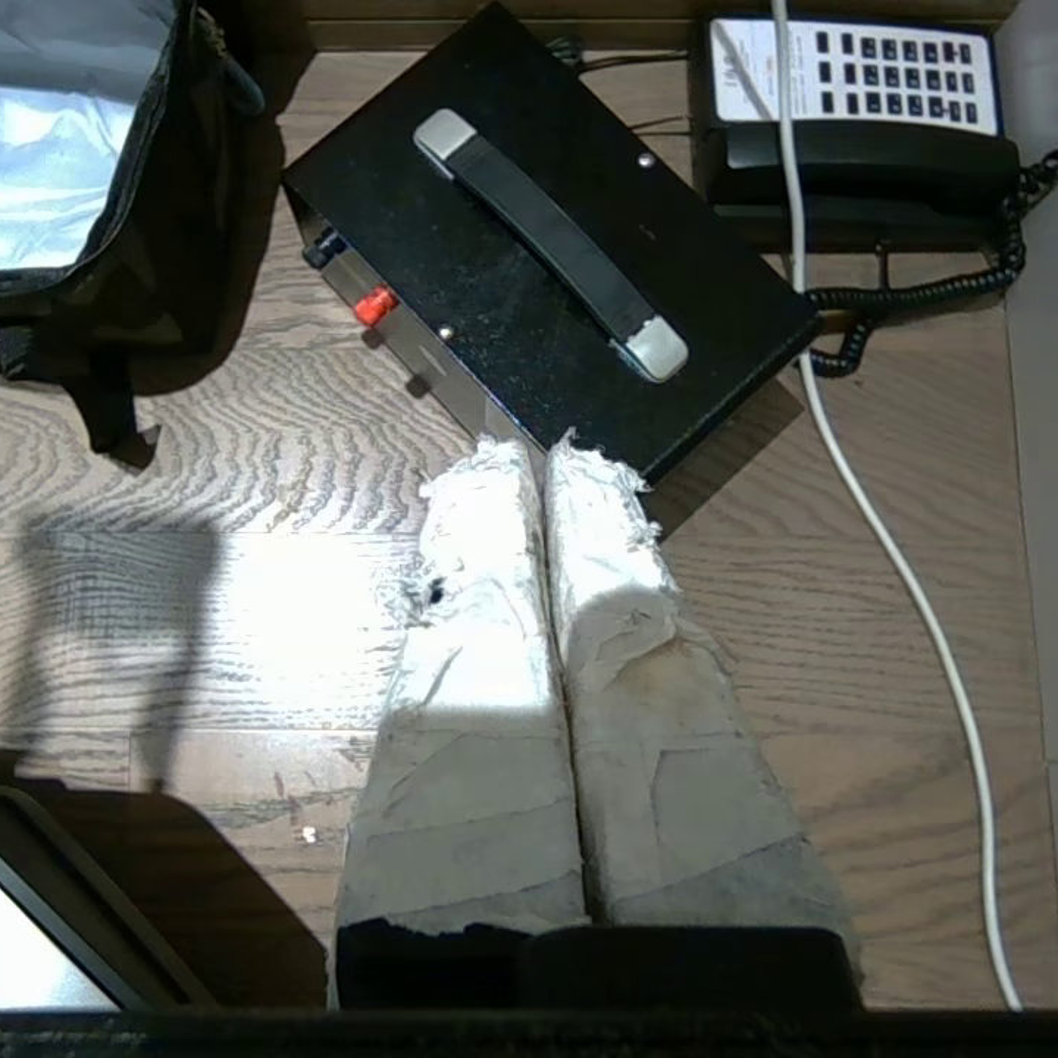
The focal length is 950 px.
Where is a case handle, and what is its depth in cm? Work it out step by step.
Pixel: (460, 152)
Edge pixels: (430, 118), (678, 369)
Apparent size = √((678 - 430)² + (369 - 118)²) = 353 px
True size ≈ 20.2 cm
Distance = focal length × true size / apparent size = 950 × 20.2 / 353 = 54.4 cm
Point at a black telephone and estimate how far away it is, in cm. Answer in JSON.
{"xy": [904, 152], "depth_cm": 61.5}
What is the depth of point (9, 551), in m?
0.656
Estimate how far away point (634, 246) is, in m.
0.530
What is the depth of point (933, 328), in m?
0.676
